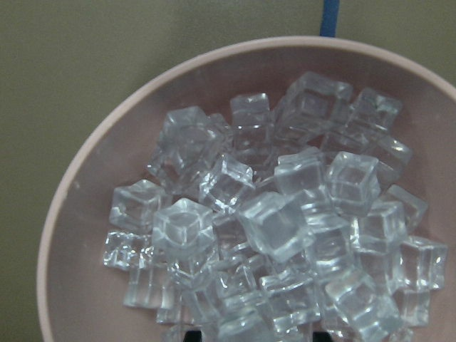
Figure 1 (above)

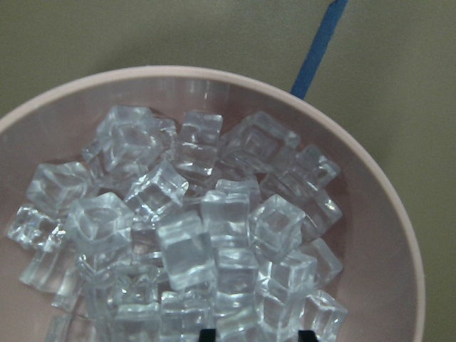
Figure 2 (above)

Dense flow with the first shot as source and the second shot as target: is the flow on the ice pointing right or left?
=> right
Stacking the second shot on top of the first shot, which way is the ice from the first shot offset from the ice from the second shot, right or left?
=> left
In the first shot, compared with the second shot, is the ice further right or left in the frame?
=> left
